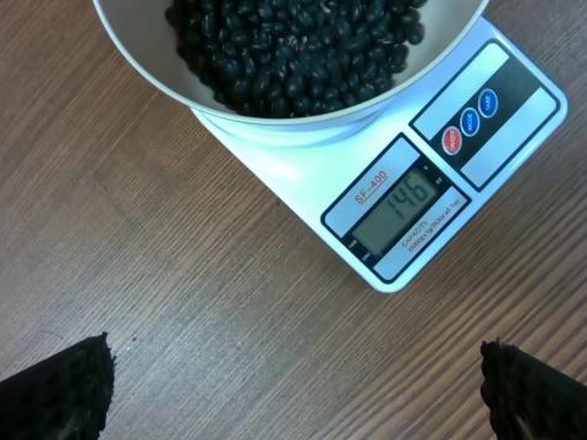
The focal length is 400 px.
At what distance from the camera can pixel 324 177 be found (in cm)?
22.2

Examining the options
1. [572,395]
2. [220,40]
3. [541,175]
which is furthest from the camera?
[541,175]

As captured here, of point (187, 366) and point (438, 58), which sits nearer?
point (438, 58)

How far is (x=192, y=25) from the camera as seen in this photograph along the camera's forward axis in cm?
20.3

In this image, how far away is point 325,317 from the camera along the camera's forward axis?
0.796 ft

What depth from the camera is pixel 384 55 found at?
197 millimetres

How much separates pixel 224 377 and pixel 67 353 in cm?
18.0

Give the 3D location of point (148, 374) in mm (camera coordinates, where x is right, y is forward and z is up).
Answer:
(-92, 255, -99)

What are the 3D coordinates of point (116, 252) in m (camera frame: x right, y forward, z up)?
(-0.115, 0.263, -0.021)

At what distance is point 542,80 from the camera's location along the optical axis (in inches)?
8.44

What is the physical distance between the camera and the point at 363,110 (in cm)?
14.6

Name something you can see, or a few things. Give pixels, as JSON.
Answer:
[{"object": "bowl", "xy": [159, 61]}]

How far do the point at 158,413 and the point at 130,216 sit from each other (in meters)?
0.127

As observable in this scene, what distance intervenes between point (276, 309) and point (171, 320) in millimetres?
68

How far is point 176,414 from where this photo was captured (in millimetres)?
251

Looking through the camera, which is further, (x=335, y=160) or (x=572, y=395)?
(x=335, y=160)

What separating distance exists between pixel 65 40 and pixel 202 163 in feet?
0.433

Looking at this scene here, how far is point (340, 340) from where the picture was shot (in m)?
0.241
